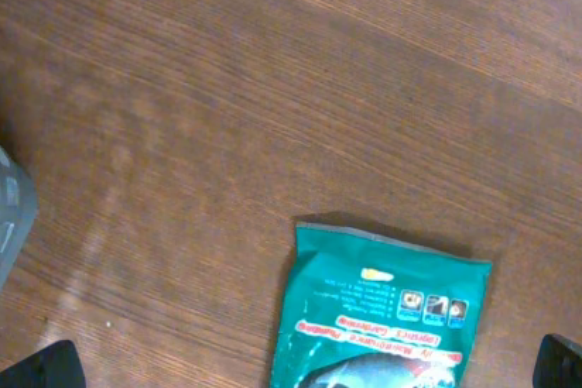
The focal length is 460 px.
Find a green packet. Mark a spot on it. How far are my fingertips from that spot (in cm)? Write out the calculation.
Where the fingertips would meet: pixel (307, 364), depth ≈ 9.5 cm
Green packet: pixel (384, 295), depth ≈ 31.3 cm
Forward = object depth - fingertip depth = 31.3 - 9.5 = 21.8 cm
Right of the fingertips ≈ 5.0 cm
Down from the fingertips ≈ 3.0 cm
Straight-line distance = √(forward² + right² + down²) = √(21.8² + 5.0² + 3.0²) = 22.6 cm
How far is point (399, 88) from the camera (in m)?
0.351
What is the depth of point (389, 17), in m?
0.356
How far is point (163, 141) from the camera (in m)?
0.339
